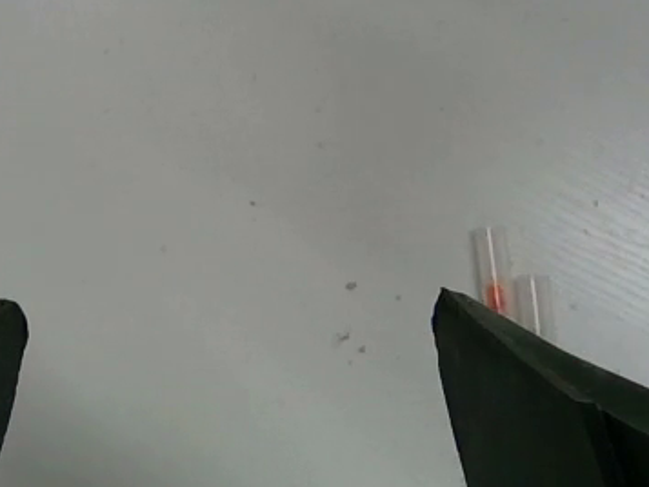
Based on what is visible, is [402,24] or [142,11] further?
[142,11]

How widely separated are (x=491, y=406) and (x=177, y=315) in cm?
28.9

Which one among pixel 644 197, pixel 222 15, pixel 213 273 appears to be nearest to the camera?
pixel 644 197

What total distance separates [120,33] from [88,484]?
0.861 ft

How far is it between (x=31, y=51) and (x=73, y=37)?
0.030 meters

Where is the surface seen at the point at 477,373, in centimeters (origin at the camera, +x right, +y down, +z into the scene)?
(2.6, 2.2, 12.6)

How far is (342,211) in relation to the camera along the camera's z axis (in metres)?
0.383

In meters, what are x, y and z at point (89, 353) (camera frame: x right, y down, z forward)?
(-0.131, 0.061, 0.391)

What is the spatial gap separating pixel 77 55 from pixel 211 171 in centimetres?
12.1

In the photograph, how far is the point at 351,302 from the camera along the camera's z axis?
14.71 inches

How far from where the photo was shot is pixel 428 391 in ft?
1.180

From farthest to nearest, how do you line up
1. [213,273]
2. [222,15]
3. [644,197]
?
[222,15]
[213,273]
[644,197]

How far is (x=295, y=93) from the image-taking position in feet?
1.311

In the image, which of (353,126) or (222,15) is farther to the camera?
(222,15)

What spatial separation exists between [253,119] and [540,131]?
15.2 cm

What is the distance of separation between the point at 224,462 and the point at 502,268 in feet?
0.561

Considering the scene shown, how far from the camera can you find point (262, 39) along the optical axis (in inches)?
16.11

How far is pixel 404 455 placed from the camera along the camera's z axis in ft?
1.168

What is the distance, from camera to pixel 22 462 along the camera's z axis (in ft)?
1.265

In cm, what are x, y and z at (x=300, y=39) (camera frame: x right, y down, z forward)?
(-1.4, -11.6, 40.5)

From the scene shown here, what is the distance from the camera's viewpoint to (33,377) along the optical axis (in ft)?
1.292

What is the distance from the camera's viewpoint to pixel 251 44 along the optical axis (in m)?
0.410

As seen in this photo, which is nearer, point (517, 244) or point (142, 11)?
point (517, 244)
